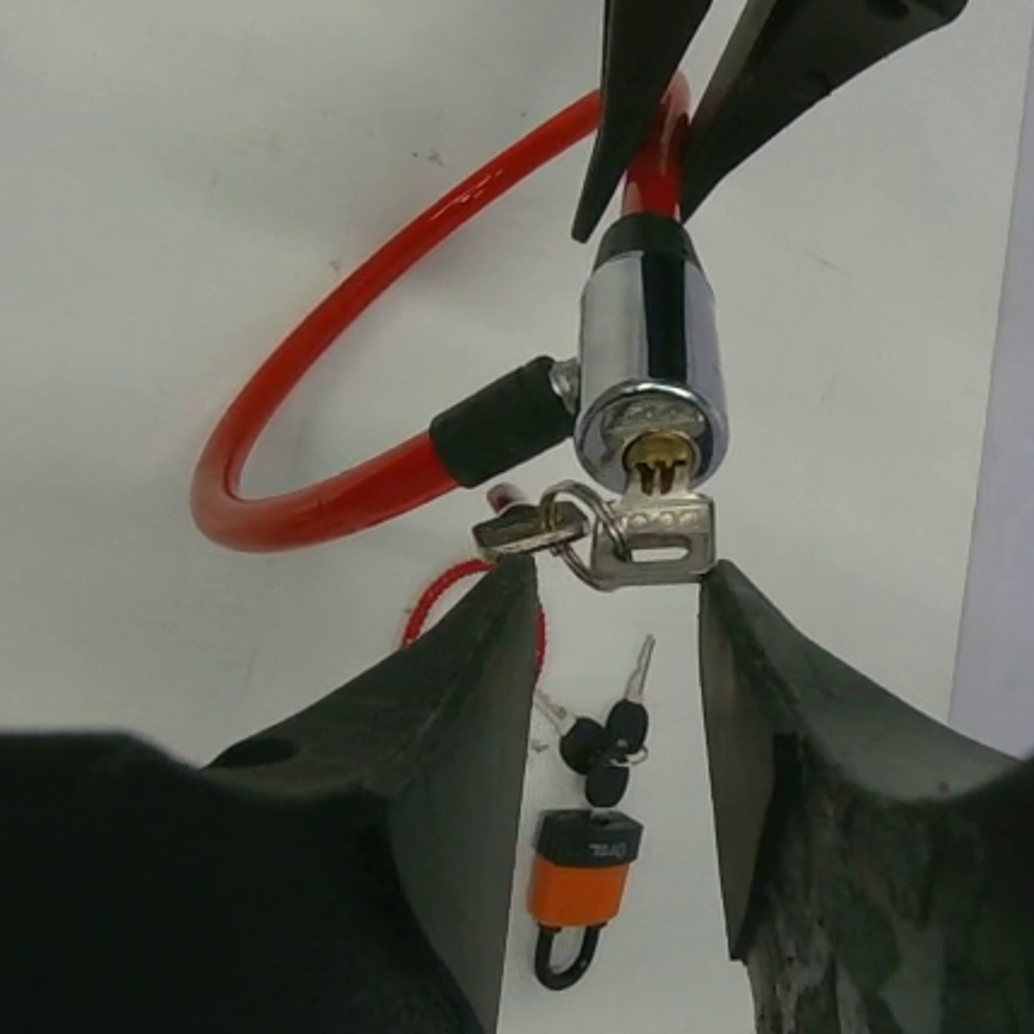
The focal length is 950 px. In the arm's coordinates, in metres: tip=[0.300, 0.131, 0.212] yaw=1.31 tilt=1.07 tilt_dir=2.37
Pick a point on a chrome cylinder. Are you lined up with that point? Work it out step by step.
Chrome cylinder: at (651, 377)
Going straight down, the gripper lands at: (616, 584)
Offset right in the picture ≈ 0.004 m
Offset up in the picture ≈ 0.033 m
Picture right, in the arm's axes = (cos(yaw), sin(yaw)) = (cos(1.31), sin(1.31)) = (0.258, 0.966)
Picture up, in the arm's axes = (-sin(yaw), cos(yaw)) = (-0.966, 0.258)
Move = offset right * picture right + offset up * picture up = 0.004 * (0.258, 0.966) + 0.033 * (-0.966, 0.258) = (-0.031, 0.012) m
New position = tip + move = (0.300, 0.131) + (-0.031, 0.012) = (0.269, 0.143) m
Length of the move = sqrt((-0.031)^2 + 0.012^2) = 0.033 m
Lined up (within 0.02 m)? 0.033 >= 0.02, so no
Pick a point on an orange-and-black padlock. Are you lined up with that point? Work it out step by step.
Orange-and-black padlock: at (589, 847)
Going straight down, the gripper lands at: (616, 584)
Offset right in the picture ≈ 0.146 m (as if seen from straight overhead; perspective puts the point's pixel left of the landing spot)
Offset up in the picture ≈ -0.138 m
Picture right, in the arm's axes = (cos(yaw), sin(yaw)) = (cos(1.31), sin(1.31)) = (0.258, 0.966)
Picture up, in the arm's axes = (-sin(yaw), cos(yaw)) = (-0.966, 0.258)
Move = offset right * picture right + offset up * picture up = 0.146 * (0.258, 0.966) + (-0.138) * (-0.966, 0.258) = (0.171, 0.105) m
New position = tip + move = (0.300, 0.131) + (0.171, 0.105) = (0.471, 0.236) m
Length of the move = sqrt(0.171^2 + 0.105^2) = 0.201 m
Lined up (within 0.02 m)? 0.201 >= 0.02, so no
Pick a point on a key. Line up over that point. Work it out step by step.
Key: at (582, 738)
Going straight down, the gripper lands at: (616, 584)
Offset right in the picture ≈ 0.157 m (as if seen from straight overhead; perspective puts the point's pixel left of the landing spot)
Offset up in the picture ≈ -0.099 m
Picture right, in the arm's axes = (cos(yaw), sin(yaw)) = (cos(1.31), sin(1.31)) = (0.258, 0.966)
Picture up, in the arm's axes = (-sin(yaw), cos(yaw)) = (-0.966, 0.258)
Move = offset right * picture right + offset up * picture up = 0.157 * (0.258, 0.966) + (-0.099) * (-0.966, 0.258) = (0.136, 0.126) m
New position = tip + move = (0.300, 0.131) + (0.136, 0.126) = (0.436, 0.257) m
Length of the move = sqrt(0.136^2 + 0.126^2) = 0.185 m
Lined up already (within 0.02 m)? 0.185 >= 0.02, so no
